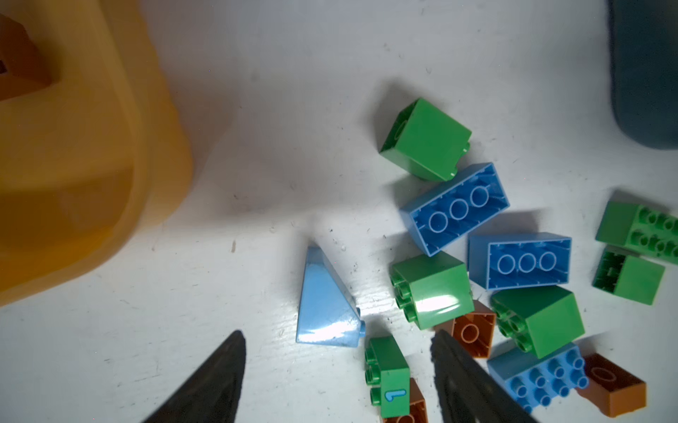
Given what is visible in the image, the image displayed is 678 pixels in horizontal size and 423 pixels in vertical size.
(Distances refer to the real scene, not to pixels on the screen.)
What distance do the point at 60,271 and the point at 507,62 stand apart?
275 mm

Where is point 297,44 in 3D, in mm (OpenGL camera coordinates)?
(-27, 99, -156)

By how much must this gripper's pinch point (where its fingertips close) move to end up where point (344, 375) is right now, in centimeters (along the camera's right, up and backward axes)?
(0.6, -7.1, -8.9)

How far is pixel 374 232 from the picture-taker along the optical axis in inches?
6.88

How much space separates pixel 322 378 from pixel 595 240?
24.5 cm

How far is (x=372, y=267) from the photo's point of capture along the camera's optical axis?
177 mm

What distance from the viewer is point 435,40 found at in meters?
0.17

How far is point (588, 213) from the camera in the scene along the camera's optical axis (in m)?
0.19

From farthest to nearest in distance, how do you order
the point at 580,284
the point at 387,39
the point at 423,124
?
the point at 580,284 → the point at 387,39 → the point at 423,124

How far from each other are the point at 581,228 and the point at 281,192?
0.24m

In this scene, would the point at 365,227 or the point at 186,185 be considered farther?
the point at 365,227

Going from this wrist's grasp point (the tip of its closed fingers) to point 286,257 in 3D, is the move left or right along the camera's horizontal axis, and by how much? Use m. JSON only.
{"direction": "left", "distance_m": 0.036}

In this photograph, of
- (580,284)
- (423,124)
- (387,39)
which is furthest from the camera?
(580,284)

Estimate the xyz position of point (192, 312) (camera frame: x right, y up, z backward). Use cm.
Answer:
(-10.1, -6.9, -16.6)

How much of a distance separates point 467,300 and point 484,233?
2.23 inches

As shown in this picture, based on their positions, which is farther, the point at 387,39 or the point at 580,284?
the point at 580,284

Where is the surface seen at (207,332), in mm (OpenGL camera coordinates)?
(-92, -83, -168)

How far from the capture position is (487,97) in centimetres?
17.4

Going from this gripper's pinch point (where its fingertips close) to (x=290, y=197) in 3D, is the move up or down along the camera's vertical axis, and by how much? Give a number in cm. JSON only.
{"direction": "up", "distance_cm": 5.7}

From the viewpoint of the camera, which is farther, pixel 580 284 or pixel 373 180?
pixel 580 284

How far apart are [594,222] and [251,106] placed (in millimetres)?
280

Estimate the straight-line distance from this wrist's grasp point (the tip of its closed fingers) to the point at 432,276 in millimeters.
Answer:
82

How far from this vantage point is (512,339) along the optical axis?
18.0 centimetres

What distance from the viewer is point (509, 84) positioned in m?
0.17

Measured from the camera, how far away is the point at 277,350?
175 millimetres

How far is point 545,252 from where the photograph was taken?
168mm

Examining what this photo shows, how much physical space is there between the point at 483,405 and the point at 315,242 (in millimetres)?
123
